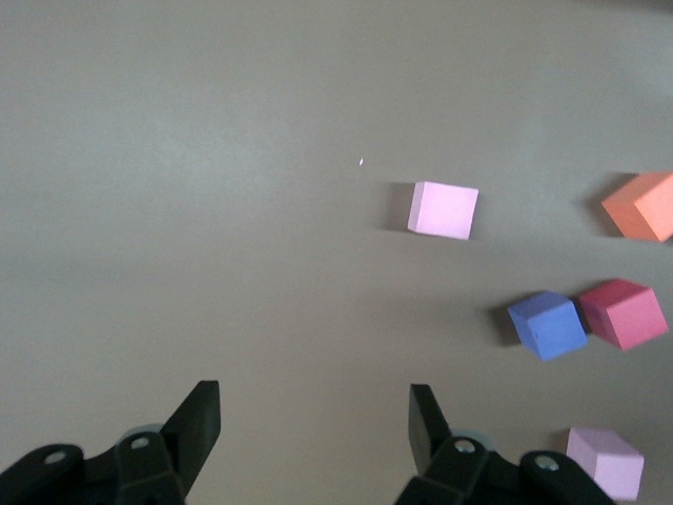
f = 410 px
From the camera, how far is pixel (201, 298) in mm? Format: JSON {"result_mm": 545}
depth of pixel (233, 79)
[mm] Format: JSON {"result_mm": 507}
Please report the distance between the lens and pixel (505, 162). [mm] Format: JSON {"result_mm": 524}
What's the depth of pixel (114, 476) in this frame in mm? Format: JSON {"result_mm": 103}
What's the depth to pixel (223, 389) in mm? Format: JSON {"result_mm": 563}
Camera distance of pixel (606, 119) in mm? Format: JSON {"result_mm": 518}
Depth to pixel (405, 175), please. [mm] Format: JSON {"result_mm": 526}
